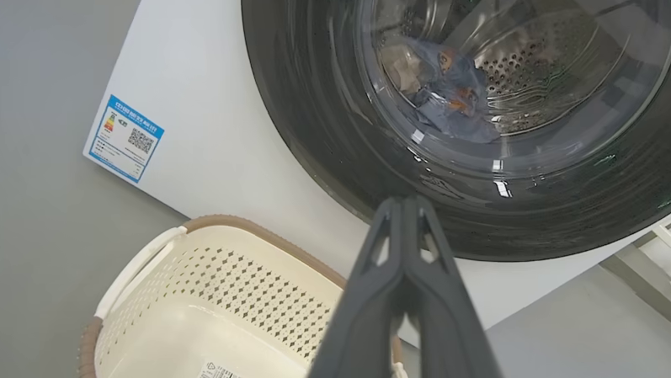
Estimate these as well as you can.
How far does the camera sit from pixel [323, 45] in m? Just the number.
0.361
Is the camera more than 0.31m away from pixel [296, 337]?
Yes.
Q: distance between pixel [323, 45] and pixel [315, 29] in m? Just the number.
0.016
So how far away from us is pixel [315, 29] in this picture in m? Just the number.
0.351
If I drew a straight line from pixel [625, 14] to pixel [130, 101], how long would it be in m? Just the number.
0.508
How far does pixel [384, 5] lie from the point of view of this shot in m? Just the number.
0.371
